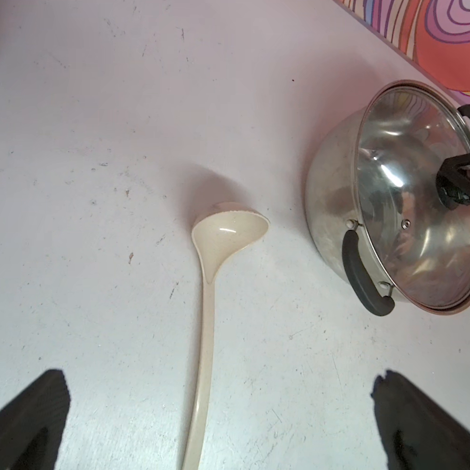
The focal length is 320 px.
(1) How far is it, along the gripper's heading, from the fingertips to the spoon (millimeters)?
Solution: about 247mm
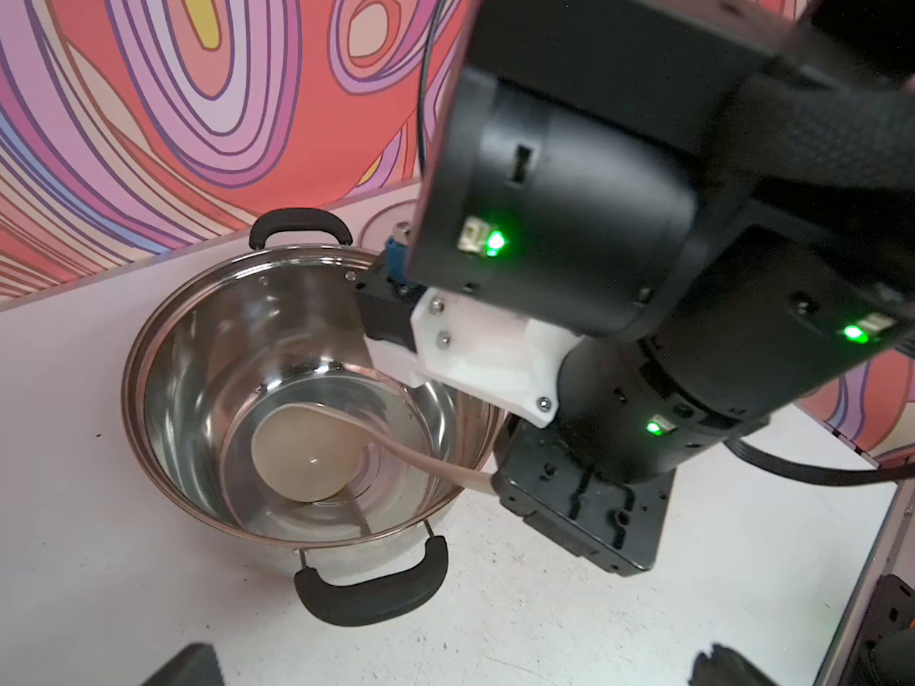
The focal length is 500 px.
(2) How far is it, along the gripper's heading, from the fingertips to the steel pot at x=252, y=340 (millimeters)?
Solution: about 333mm
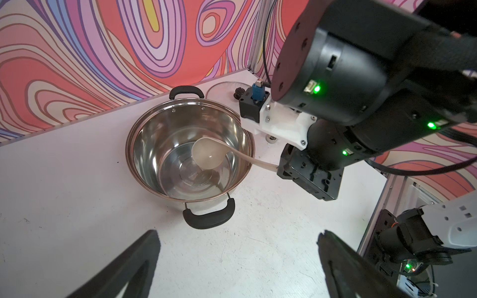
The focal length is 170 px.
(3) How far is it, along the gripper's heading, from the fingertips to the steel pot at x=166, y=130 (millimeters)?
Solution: about 322mm
